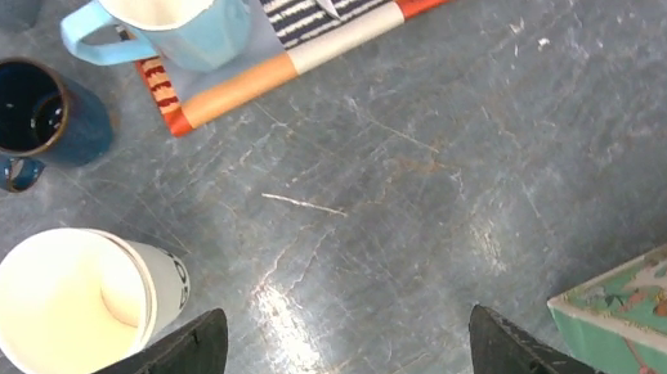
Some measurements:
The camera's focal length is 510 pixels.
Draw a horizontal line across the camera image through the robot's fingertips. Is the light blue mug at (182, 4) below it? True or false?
False.
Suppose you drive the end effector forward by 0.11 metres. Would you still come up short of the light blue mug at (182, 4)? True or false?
True.
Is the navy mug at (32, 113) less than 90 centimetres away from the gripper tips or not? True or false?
True.
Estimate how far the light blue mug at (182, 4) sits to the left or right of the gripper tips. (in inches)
3.8 inches left.
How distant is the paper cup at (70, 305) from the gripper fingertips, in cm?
23.9 centimetres.
